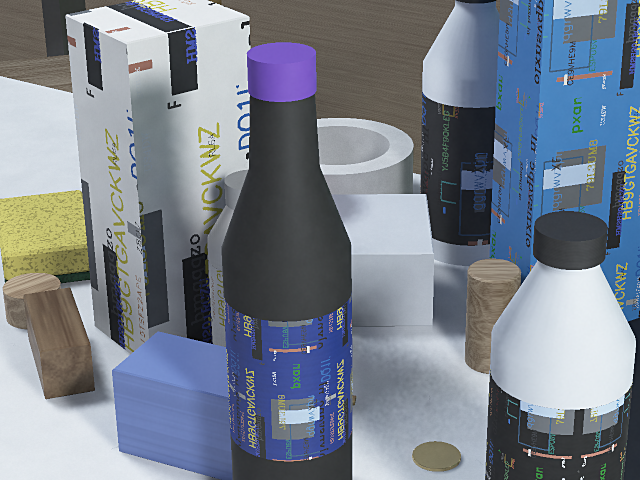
How far does the camera sit from the block at pixel (59, 343)? Roughly is fine. 787 millimeters
How far does the camera sit from the surface at (415, 138)? Roughly is fine. 3223 millimeters
How far does the camera sit from the box at pixel (389, 258)? Roughly is fine. 844 millimeters
How far does the camera sit from the bottle at pixel (561, 363)? Roughly is fine. 578 millimeters
How far does the camera sit from the surface at (368, 229)? Roughly is fine. 873 millimeters
